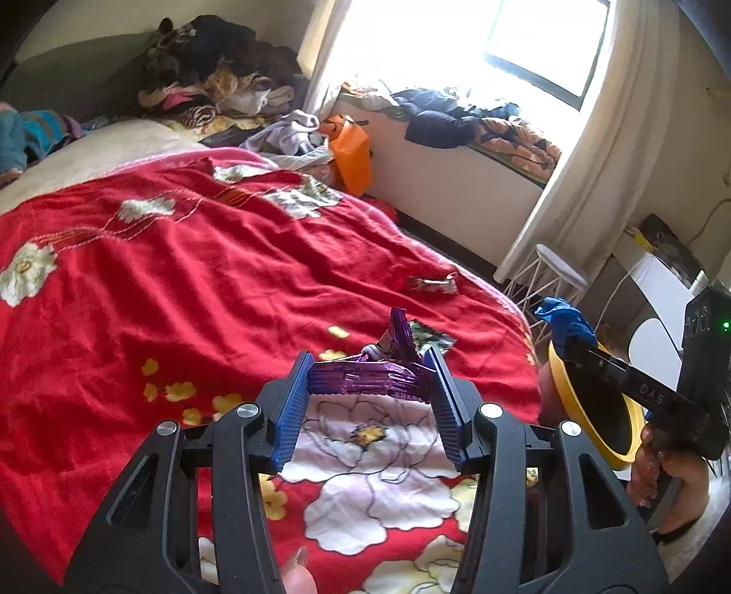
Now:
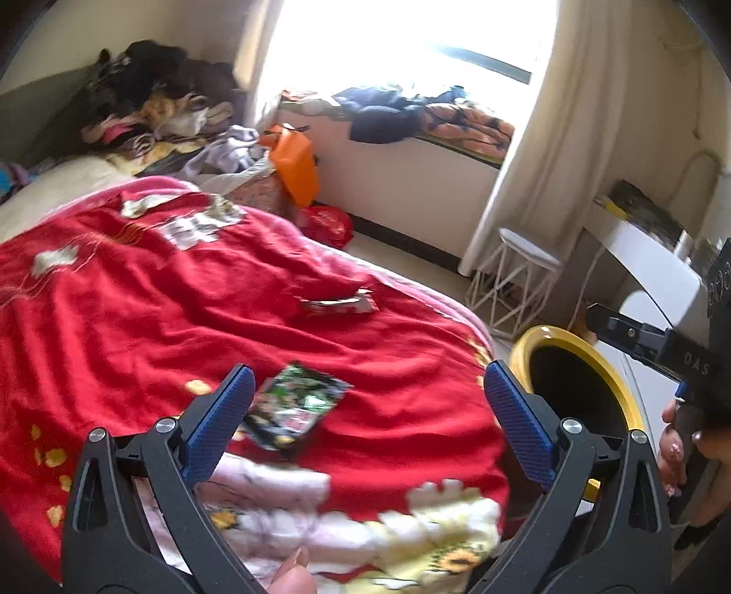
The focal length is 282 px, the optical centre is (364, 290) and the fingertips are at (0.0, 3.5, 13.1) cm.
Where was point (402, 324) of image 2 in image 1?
[476, 306]
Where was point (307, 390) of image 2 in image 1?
[424, 341]
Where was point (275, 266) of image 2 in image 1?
[381, 246]
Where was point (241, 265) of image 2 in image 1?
[356, 242]
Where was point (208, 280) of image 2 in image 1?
[330, 249]
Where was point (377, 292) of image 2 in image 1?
[458, 279]
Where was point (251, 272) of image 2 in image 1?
[365, 248]
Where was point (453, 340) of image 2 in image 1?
[510, 325]
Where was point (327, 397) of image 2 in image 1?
[439, 346]
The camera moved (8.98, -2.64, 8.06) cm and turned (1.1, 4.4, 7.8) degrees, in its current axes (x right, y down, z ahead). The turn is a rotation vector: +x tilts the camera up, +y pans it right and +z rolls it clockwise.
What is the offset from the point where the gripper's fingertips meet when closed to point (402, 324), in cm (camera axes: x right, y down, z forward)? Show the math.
In image 1: (476, 306)
Lens distortion: too large to triangulate
Depth ~ 30.6 cm
Right of the camera = (x - centre x) * depth / focal length = (402 - 364) * 30.6 / 282 = 4.1 cm
Down from the camera = (y - centre y) * depth / focal length = (324 - 290) * 30.6 / 282 = 3.7 cm
Offset = (right, down, depth) - fingertips = (4.1, 3.7, 30.6) - (0.0, 3.5, 13.1) = (4.1, 0.2, 17.5) cm
If I closed now, would that point be between the fingertips? no
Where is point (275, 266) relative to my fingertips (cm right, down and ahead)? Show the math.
In image 1: (381, 246)
Lens distortion: small
With the camera's turn undone = (381, 246) rotated by (-1.1, -4.4, -7.8) degrees = (354, 251)
Shift in x = 354 - 275 = 79 px
Pixels from centre = 354 - 364 = -10 px
Depth = (focal length * move right - pixels from centre * move ahead) / shift = (282 * 8.98 - (-10) * 8.06) / 79 = (2532.36 - (-80.6)) / 79 = 2612.96 / 79 = 33.1 cm
Right of the camera ~ -10.9 cm
Down from the camera ~ -3.0 cm
Offset = (right, down, depth) - fingertips = (-10.9, -3.0, 33.1) - (0.0, 3.5, 13.1) = (-10.9, -6.5, 20.0) cm
If I closed now, would that point be between the fingertips? no
